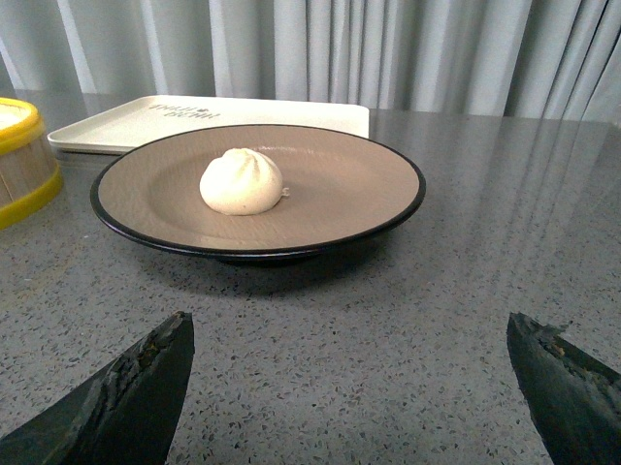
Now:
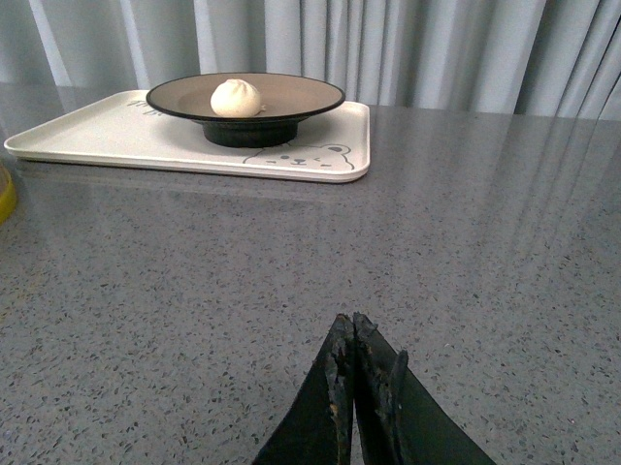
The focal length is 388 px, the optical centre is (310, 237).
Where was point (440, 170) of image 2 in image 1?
[431, 159]
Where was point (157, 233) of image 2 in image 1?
hidden
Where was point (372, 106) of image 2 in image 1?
[372, 109]
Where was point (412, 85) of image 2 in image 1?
[410, 89]
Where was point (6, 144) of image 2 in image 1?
[49, 137]
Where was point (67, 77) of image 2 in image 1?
[92, 84]
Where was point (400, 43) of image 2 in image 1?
[397, 50]
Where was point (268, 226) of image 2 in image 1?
hidden
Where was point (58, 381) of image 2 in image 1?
[116, 301]
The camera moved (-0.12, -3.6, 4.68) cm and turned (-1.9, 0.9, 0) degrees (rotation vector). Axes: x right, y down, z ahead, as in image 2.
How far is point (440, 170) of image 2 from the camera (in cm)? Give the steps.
In image 1: (431, 159)
Lens distortion: small
Corrected for the turn = (431, 159) rotated by (1.9, -0.9, 0) degrees = (425, 146)
Disparity in y = 146 − 170 = -24 px
Pixels from centre = 146 − 237 = -91 px
Depth = (focal length × move down − pixels from centre × move ahead) / disparity = (388 × (-3.6) − (-91) × 4.68) / (-24) = (-1396.8 − (-425.88)) / (-24) = -970.92 / (-24) = 40.5 cm
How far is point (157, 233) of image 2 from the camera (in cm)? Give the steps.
In image 1: hidden, so can't triangulate
Depth by eye ≈ 28.2 cm
